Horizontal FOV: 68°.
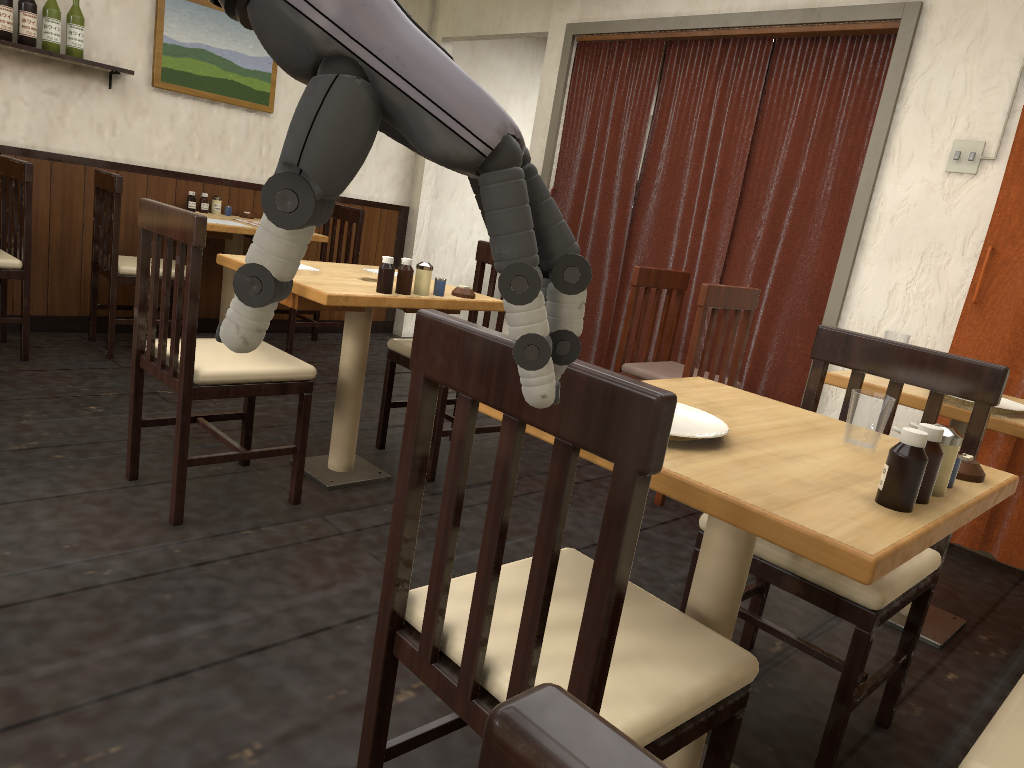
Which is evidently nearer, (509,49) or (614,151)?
(614,151)

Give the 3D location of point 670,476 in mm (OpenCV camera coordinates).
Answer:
(212, 124, 1008)

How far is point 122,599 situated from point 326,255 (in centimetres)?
343.2

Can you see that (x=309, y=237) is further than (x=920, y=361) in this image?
No

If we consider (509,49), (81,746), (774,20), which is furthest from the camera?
(509,49)

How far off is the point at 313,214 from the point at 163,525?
2.083 m

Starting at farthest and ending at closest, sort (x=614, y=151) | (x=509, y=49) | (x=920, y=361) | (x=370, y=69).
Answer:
1. (x=509, y=49)
2. (x=614, y=151)
3. (x=920, y=361)
4. (x=370, y=69)

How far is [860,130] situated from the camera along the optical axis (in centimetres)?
317.4

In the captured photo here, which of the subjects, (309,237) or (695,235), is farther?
(695,235)

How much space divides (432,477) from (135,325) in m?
1.095

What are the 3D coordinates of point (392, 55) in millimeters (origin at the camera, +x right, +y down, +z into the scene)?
(-40, -110, 253)

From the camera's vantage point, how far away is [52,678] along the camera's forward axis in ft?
4.715

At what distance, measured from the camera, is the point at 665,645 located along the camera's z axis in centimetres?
105.8

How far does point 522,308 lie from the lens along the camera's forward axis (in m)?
0.274

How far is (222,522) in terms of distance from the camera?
216.9 centimetres

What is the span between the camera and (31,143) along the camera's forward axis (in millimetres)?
3621

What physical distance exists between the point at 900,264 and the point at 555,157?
1.987m

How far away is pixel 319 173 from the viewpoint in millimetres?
261

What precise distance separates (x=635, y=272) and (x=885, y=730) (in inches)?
75.75

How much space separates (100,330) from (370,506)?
97.50 inches

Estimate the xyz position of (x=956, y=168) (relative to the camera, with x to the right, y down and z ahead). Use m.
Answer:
(1.684, -0.817, 2.857)

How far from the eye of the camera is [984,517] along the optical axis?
2.777 metres

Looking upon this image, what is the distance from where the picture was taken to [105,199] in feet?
11.673
